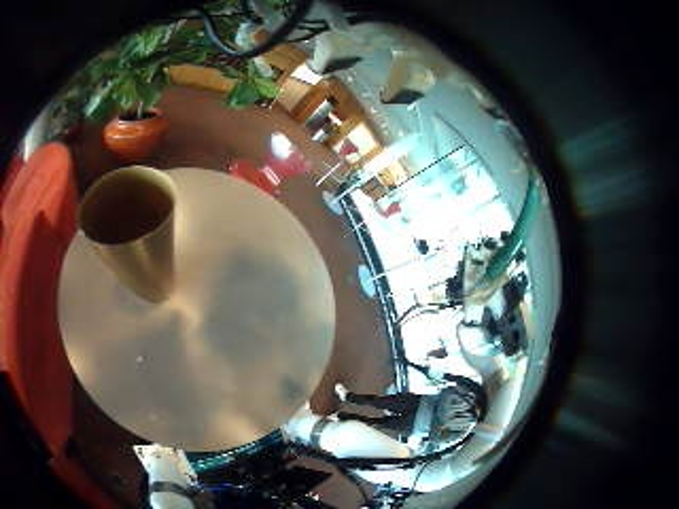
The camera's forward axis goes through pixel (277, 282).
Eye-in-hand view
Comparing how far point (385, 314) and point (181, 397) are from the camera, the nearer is point (181, 397).
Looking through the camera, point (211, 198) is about 47.6 cm away.
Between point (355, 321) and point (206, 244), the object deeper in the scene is point (355, 321).
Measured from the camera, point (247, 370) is 37.1 cm away.
